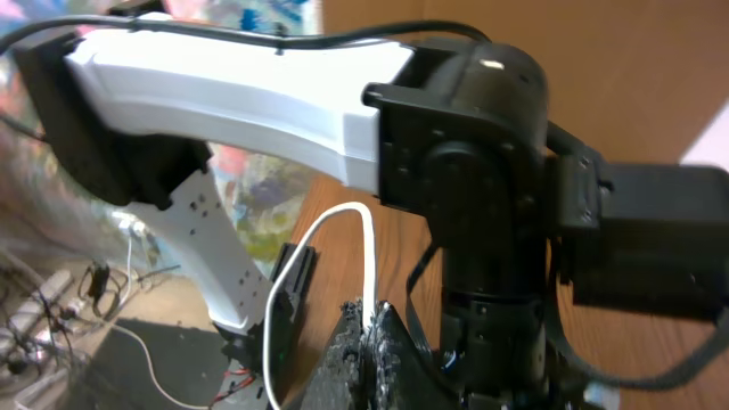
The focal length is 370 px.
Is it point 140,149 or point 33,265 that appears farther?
point 33,265

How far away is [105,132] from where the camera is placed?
222 mm

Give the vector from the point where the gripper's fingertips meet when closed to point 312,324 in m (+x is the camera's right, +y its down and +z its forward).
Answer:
(-0.078, 0.161, 0.505)

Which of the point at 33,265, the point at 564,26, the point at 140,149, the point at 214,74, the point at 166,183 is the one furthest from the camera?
the point at 33,265

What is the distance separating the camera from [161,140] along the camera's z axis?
26.4cm

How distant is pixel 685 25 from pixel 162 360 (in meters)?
1.703

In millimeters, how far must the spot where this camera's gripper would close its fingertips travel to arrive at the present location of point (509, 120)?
94

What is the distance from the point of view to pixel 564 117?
0.797 m

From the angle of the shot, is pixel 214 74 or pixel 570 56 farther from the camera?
pixel 570 56

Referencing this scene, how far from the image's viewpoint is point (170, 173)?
0.280 m

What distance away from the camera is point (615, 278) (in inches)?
6.38

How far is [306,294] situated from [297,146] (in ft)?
1.659

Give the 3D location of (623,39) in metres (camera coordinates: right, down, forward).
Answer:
(0.484, -0.302, 0.674)

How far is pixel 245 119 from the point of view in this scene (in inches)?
7.03

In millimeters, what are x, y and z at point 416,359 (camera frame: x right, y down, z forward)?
(10, 27, 65)

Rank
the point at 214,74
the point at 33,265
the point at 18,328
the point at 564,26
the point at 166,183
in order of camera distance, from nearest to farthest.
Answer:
the point at 214,74 → the point at 166,183 → the point at 564,26 → the point at 18,328 → the point at 33,265

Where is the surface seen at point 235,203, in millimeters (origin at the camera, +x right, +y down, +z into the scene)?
(-413, 0, 1212)

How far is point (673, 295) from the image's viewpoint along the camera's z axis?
0.512ft

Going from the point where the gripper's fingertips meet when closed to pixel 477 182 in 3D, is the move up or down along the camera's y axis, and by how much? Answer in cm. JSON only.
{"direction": "up", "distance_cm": 4.3}

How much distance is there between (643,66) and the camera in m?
0.698

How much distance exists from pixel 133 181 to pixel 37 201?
1645 millimetres

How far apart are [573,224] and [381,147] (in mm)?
85

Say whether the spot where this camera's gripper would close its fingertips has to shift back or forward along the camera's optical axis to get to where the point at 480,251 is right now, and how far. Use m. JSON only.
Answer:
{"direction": "forward", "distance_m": 0.066}

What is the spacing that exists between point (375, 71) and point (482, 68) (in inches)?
1.78

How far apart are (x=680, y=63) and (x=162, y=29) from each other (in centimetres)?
87.1

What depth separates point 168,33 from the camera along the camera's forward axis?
0.628ft

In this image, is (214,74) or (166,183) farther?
(166,183)
